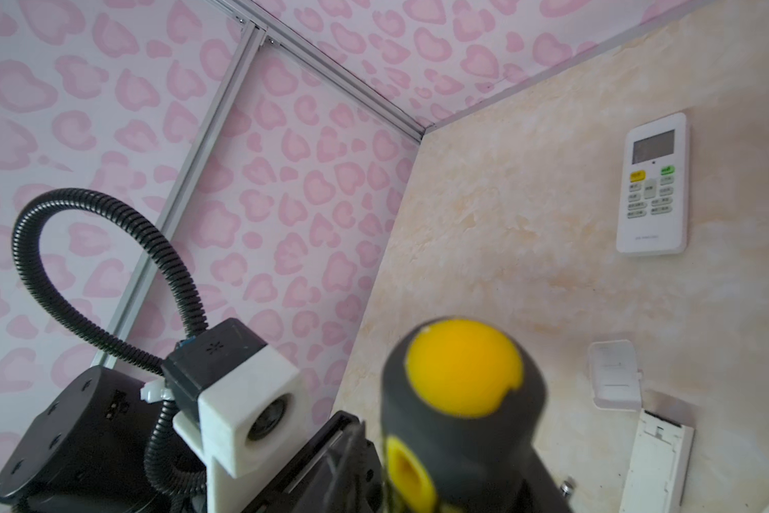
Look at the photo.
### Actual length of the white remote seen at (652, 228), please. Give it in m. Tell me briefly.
close to 0.132 meters

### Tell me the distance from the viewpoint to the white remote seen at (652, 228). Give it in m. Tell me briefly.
Maybe 0.311 meters.

